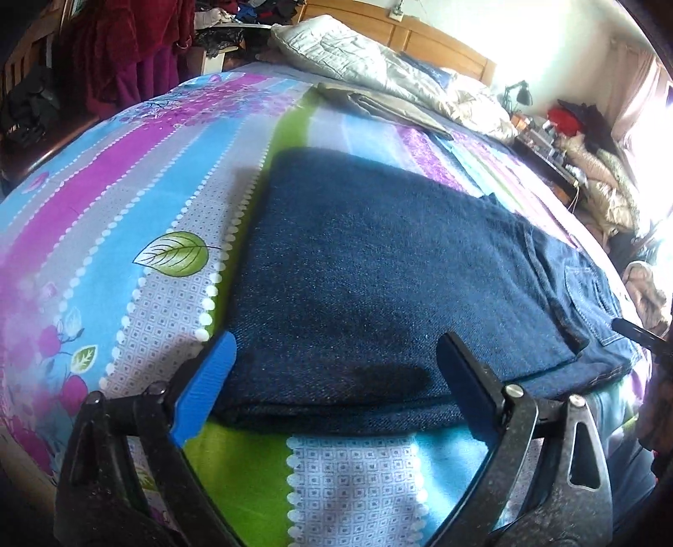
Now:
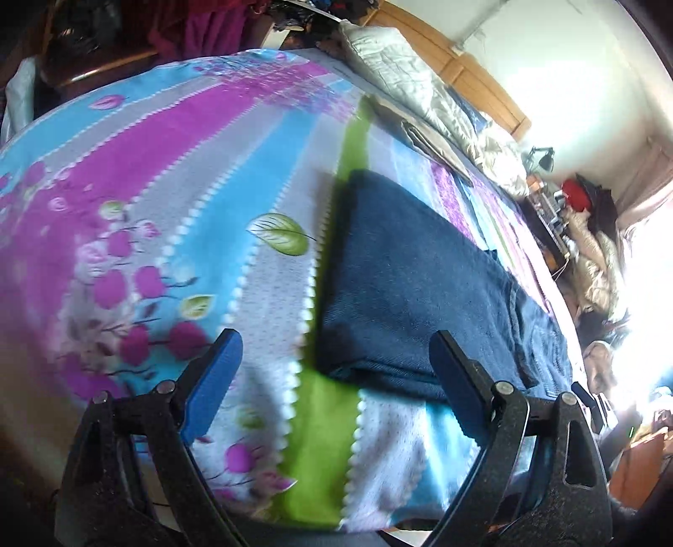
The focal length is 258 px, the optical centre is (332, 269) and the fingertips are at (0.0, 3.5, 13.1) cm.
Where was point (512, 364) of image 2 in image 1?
[550, 326]
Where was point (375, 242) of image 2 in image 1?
[298, 227]
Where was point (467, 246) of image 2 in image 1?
[451, 196]
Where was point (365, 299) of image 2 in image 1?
[281, 309]
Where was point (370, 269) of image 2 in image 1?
[288, 263]
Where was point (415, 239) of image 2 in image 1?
[367, 206]
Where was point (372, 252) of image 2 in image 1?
[292, 240]
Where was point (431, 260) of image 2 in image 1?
[396, 226]
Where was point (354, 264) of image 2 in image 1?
[262, 264]
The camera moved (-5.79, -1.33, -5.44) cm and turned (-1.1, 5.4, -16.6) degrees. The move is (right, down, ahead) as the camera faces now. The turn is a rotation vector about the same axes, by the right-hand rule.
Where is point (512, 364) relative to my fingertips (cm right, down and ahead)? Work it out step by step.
Same point in image 1: (550, 326)
Lens distortion: too large to triangulate
Depth ≈ 23.7 cm
Right of the camera ≈ 21.5 cm
Down from the camera ≈ 11.3 cm
From the fingertips = (right, down, depth) - fingertips = (21.5, 11.3, 23.7) - (0.0, 3.5, 13.1) = (21.5, 7.8, 10.6) cm
Would closing now pinch that exact spot? no
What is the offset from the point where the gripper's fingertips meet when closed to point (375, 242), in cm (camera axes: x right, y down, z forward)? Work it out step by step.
Same point in image 1: (298, 227)
Lens distortion: small
Without the rotation = (298, 227) rotated by (1.1, -5.4, 16.6) degrees = (288, 210)
Shift in x = 288 - 375 = -87 px
Pixels from centre = 288 - 332 = -44 px
Depth = (focal length · move right - pixels from centre · move ahead) / shift = (258 · (-5.79) - (-44) · (-5.44)) / (-87) = (-1493.82 - 239.36) / (-87) = -1733.18 / (-87) = 19.9 cm
Right of the camera = (x - centre x) · depth / focal length = (375 - 332) · 19.9 / 258 = 3.3 cm
Down from the camera = (y - centre y) · depth / focal length = (242 - 269) · 19.9 / 258 = -2.1 cm
From the fingertips = (right, down, depth) - fingertips = (3.3, -2.1, 19.9) - (0.0, 3.5, 13.1) = (3.3, -5.6, 6.8) cm
Would closing now pinch that exact spot? no
